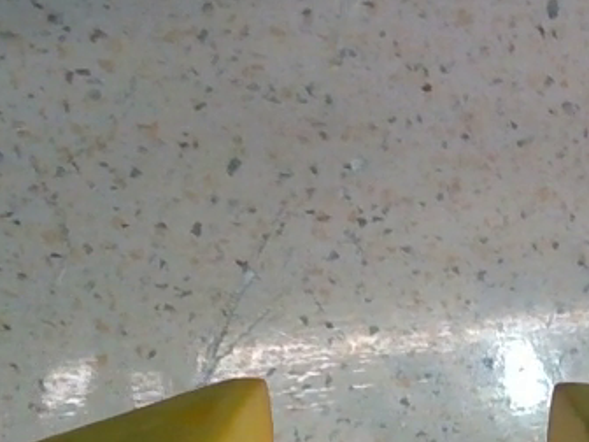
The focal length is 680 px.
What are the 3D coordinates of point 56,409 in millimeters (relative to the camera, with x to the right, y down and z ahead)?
(-60, 48, 190)

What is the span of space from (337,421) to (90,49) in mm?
121

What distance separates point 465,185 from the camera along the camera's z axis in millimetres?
186

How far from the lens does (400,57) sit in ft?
0.568

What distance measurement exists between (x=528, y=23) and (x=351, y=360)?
0.106 meters

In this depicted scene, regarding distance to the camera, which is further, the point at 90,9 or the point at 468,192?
the point at 468,192

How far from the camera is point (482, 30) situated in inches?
6.83

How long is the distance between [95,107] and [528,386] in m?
0.148

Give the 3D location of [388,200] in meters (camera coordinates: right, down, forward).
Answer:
(0.026, -0.006, 0.184)

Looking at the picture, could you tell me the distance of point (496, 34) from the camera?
0.572 ft

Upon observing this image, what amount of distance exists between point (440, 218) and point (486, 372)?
5.2 centimetres

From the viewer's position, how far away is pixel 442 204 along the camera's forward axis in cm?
18.7

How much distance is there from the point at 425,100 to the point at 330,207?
0.125 ft

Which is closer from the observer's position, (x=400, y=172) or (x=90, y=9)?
(x=90, y=9)

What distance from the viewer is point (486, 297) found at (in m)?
0.197

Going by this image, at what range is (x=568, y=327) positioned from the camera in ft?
0.668

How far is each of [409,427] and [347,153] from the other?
86mm

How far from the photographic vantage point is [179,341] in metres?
0.189

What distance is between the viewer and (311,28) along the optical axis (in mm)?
169

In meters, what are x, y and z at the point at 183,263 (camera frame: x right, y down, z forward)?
(-0.028, 0.011, 0.183)
